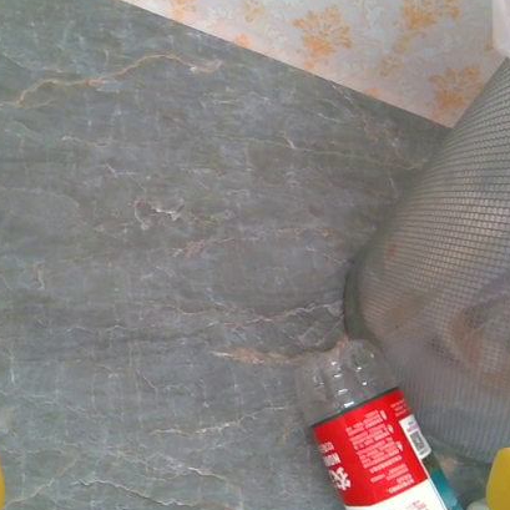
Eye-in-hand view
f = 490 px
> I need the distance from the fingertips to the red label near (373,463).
21.3 cm
